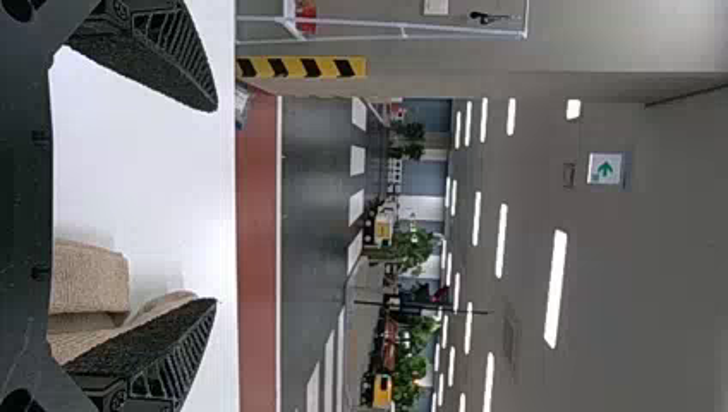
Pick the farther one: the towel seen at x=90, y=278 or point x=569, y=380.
Point x=569, y=380.

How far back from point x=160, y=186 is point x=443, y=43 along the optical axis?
5.0 feet.

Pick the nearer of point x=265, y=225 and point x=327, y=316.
Point x=265, y=225.

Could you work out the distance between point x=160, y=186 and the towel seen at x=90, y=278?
0.5 feet.

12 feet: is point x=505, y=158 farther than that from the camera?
Yes.

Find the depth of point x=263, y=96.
9.1 feet.

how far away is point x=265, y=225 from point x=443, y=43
6.1 feet.

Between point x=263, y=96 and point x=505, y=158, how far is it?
15.9 feet.

